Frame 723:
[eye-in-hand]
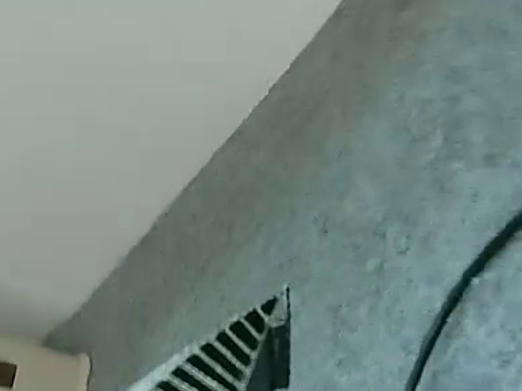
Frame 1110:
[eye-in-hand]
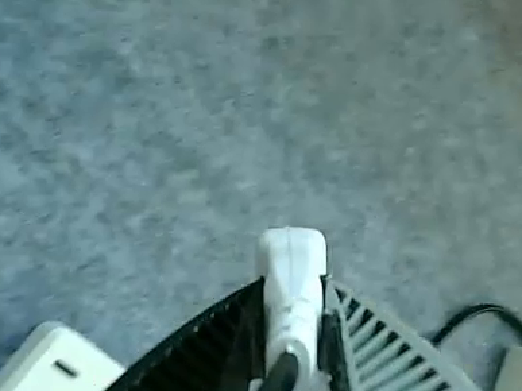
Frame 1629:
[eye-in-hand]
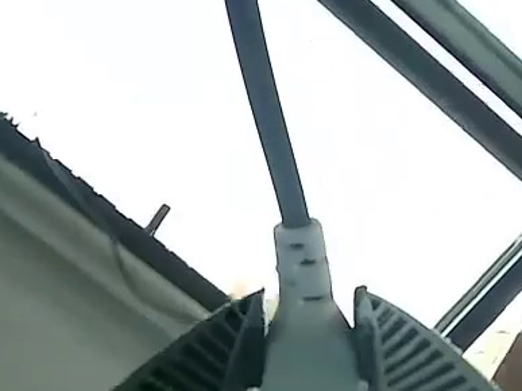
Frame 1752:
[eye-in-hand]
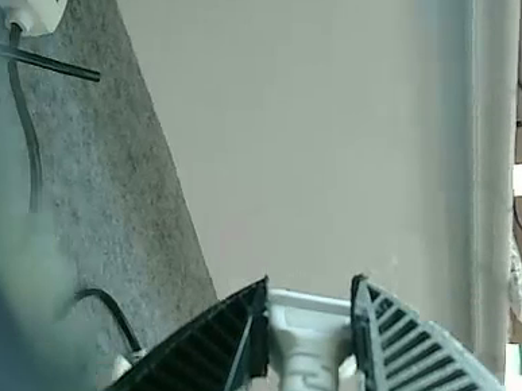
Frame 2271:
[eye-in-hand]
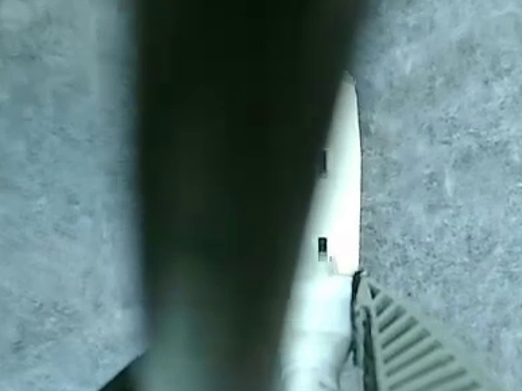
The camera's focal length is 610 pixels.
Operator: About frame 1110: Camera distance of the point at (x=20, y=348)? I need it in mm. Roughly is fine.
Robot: 178 millimeters
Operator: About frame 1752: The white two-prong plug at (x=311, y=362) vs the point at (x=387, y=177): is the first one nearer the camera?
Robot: yes
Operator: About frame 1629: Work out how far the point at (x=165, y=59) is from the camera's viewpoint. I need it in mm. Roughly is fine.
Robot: 744 millimeters
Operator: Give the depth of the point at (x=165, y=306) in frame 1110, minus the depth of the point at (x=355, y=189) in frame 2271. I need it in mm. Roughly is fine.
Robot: 60 millimeters
